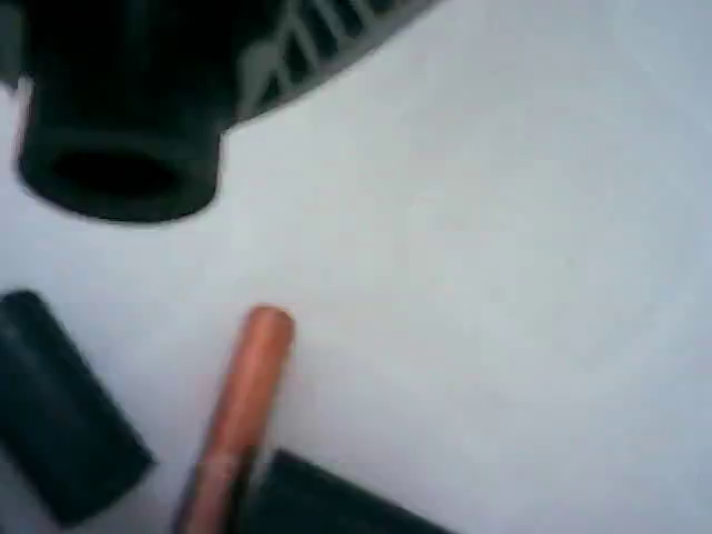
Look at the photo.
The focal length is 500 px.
> Give the depth of the spot at column 26, row 201 relative to the camera. Round it. Write numbers in words.
twenty-two centimetres
> What's the distance from my viewpoint to the spot at column 294, row 339? Round it. Write numbers in words.
twenty-four centimetres
> Is the gap between the camera and the spot at column 269, row 329 smaller than 60 centimetres?
yep
> Give me the direct distance from the spot at column 294, row 339 to the spot at column 26, row 201. Round it. Write numbers in words.
thirteen centimetres
